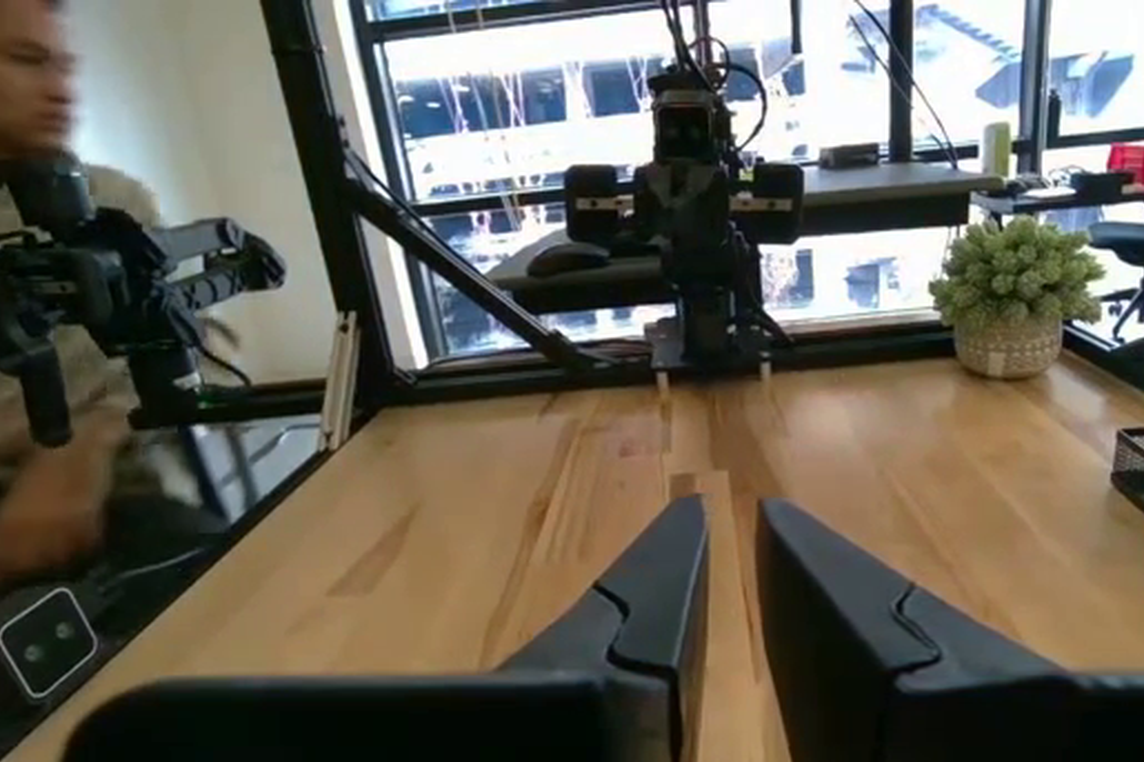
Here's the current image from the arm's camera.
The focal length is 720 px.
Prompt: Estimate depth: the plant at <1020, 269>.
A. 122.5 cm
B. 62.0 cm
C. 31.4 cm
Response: B

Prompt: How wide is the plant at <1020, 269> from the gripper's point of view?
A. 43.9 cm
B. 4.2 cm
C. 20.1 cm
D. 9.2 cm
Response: D

